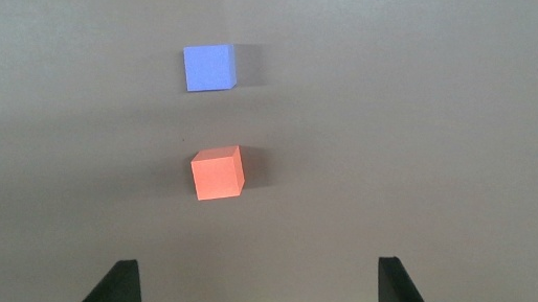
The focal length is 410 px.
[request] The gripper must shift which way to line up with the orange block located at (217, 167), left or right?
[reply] left
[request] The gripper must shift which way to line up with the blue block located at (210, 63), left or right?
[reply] left
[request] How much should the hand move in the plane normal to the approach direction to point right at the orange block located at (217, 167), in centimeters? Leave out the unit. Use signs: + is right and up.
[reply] (-8.4, -5.9)
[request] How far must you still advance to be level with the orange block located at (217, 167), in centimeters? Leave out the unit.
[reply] 41.0
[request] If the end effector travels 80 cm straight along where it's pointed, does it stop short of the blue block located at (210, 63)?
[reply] Nope.
